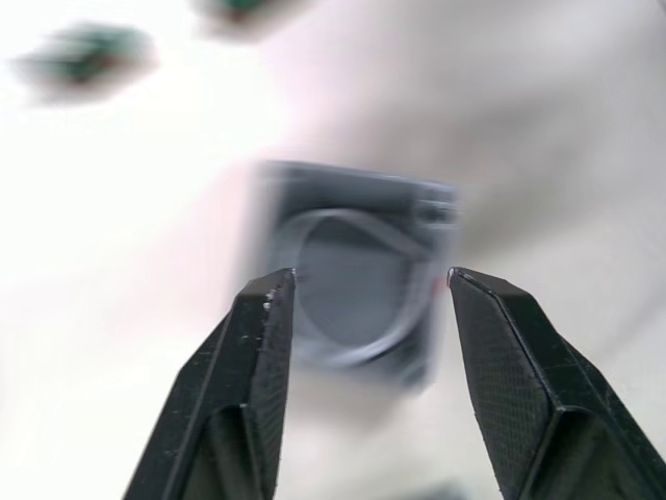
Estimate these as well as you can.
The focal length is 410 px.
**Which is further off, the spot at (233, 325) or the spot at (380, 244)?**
the spot at (380, 244)

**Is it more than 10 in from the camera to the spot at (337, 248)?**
no

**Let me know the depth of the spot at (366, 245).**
6.0 in

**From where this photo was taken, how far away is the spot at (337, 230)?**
6.1 in

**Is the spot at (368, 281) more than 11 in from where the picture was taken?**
no

